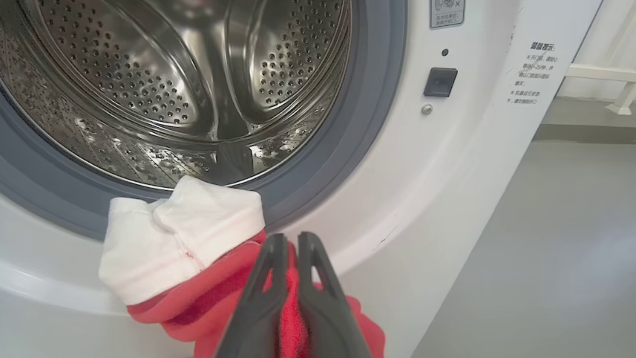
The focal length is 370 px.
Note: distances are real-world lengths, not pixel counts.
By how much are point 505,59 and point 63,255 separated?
38.1cm

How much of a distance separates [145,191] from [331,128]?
0.20 metres

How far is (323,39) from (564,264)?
696 millimetres

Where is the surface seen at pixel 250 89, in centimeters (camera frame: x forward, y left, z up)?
(57.8, 10.8, 14.4)

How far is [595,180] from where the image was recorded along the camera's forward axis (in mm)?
1082

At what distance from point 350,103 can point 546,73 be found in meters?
0.14

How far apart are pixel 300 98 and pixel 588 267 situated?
0.71 m

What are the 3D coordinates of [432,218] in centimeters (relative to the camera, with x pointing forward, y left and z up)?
(33.6, -10.4, -3.7)

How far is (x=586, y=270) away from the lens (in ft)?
2.56

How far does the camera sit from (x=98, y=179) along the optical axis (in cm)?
32.1

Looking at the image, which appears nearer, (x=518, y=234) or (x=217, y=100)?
(x=217, y=100)

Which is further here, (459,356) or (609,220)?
(609,220)

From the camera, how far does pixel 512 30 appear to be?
0.798 feet

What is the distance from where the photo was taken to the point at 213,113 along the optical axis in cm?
60.2

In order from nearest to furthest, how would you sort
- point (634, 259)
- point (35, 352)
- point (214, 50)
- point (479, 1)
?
point (479, 1)
point (35, 352)
point (214, 50)
point (634, 259)

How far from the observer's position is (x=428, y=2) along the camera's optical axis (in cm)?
23.6

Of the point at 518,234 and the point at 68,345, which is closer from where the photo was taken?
the point at 68,345

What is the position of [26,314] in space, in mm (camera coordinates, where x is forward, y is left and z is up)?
(302, 266, -124)

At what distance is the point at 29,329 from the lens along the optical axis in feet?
1.03

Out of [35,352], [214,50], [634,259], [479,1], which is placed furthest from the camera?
[634,259]

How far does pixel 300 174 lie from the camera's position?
0.31 meters

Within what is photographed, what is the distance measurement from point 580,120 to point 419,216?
4.229 ft

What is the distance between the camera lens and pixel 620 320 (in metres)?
0.69
